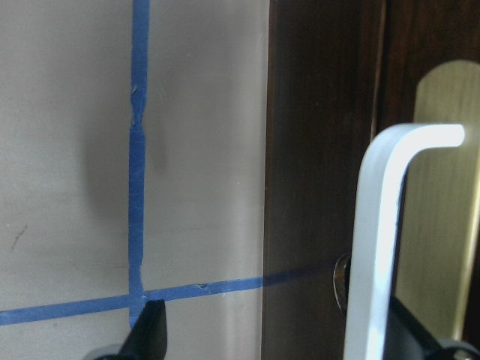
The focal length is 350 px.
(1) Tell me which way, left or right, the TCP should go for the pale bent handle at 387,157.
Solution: It's right for the pale bent handle at 387,157.
